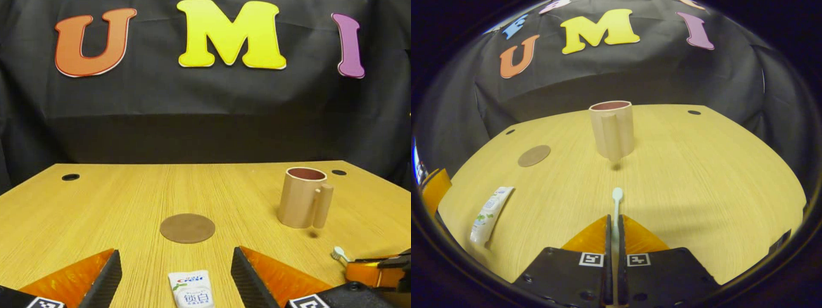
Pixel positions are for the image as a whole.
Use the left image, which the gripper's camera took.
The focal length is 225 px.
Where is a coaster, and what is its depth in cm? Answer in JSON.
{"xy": [187, 228], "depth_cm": 34.8}
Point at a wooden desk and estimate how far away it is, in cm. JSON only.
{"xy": [96, 212], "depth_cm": 39.6}
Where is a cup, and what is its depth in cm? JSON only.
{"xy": [305, 197], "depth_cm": 31.0}
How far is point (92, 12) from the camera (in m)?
0.575
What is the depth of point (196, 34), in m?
0.595
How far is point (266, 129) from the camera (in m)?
0.667
